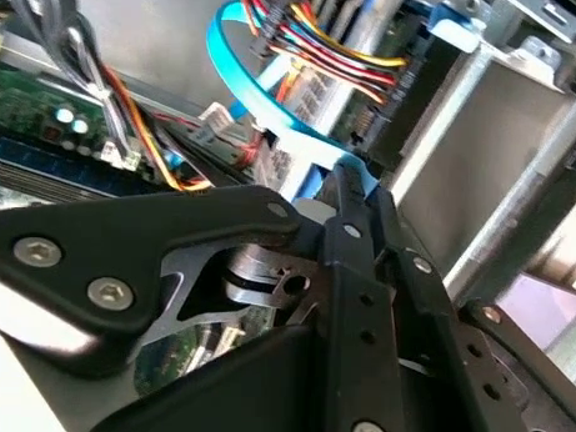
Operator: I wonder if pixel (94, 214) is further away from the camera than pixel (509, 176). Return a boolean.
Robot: False
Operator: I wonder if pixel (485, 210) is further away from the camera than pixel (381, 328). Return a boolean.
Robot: True
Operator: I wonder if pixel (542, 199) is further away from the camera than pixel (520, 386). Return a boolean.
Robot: True
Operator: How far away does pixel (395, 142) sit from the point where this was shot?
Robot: Roughly 192 mm.
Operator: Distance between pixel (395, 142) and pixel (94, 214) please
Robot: Roughly 133 mm.
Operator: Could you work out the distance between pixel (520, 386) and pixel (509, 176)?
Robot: Roughly 147 mm.
